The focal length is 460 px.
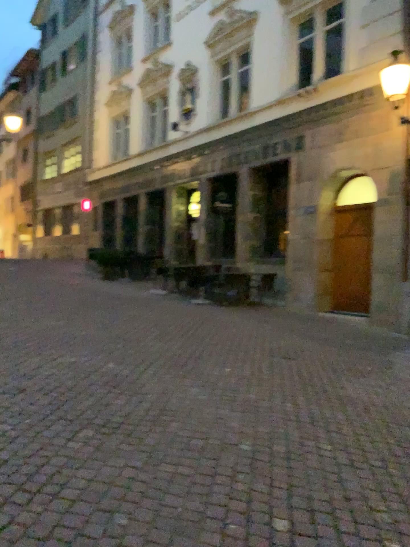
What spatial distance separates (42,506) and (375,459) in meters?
2.16

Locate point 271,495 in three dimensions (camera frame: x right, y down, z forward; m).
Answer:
(0.37, 1.27, 2.55)

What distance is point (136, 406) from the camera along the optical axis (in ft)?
12.0

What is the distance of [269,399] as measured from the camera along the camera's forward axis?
13.6 ft

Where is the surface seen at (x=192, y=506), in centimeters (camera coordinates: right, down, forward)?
(-6, 123, 236)

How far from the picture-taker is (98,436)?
3.04 meters

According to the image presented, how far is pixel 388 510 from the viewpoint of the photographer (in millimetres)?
2516

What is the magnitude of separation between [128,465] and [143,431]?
0.49 m

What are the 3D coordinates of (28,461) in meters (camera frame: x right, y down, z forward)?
(-1.01, 1.11, 2.63)

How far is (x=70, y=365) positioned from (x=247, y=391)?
176 cm

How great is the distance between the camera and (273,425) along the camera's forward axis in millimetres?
3553

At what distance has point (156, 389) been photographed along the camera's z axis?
162 inches

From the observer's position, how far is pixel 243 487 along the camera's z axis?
2.60 metres

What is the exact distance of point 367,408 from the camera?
4.16m

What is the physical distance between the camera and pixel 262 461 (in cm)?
293
